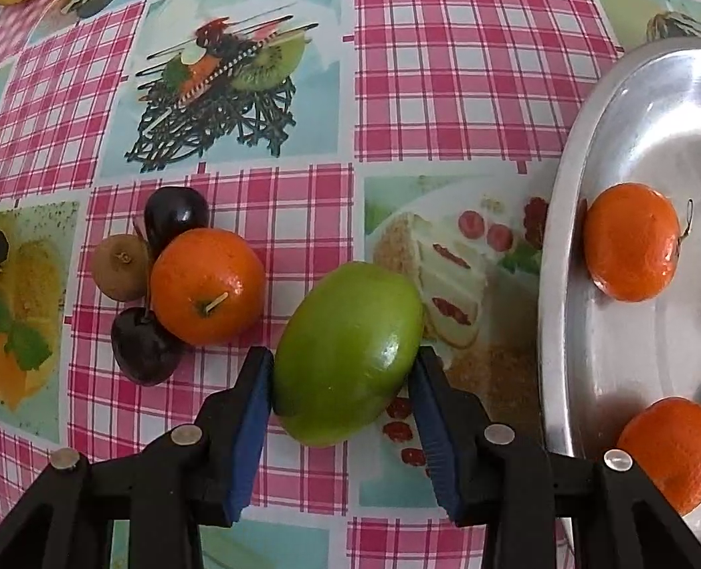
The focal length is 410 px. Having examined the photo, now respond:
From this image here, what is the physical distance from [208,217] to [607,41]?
0.636 ft

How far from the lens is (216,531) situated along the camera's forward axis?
0.422 feet

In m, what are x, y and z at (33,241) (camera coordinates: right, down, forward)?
(-0.160, -0.019, 0.162)

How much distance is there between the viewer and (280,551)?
125mm

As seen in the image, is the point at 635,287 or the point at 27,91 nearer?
the point at 635,287

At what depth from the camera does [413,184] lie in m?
0.141

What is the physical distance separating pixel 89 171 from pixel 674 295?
0.260m

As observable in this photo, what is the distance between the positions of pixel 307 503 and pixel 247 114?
151mm

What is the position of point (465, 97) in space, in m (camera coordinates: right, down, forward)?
(0.046, -0.072, 0.144)

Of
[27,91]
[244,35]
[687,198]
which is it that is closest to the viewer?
[687,198]

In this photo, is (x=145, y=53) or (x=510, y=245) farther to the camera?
(x=145, y=53)

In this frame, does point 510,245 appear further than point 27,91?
No

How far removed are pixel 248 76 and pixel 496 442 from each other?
16.6 cm

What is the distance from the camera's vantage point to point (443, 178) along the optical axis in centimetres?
14.0

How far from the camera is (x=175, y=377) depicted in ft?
0.463

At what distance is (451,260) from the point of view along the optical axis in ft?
0.444

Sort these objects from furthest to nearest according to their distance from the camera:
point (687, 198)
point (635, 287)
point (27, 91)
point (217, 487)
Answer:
point (27, 91) > point (687, 198) > point (635, 287) > point (217, 487)

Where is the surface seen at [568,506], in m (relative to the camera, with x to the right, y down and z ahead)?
(0.045, 0.046, 0.067)

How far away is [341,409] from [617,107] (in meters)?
0.129

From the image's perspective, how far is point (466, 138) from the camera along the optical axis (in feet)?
0.465

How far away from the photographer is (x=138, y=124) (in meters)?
0.164

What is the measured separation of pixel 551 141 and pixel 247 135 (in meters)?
0.120

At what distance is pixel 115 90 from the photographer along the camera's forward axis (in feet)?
0.559
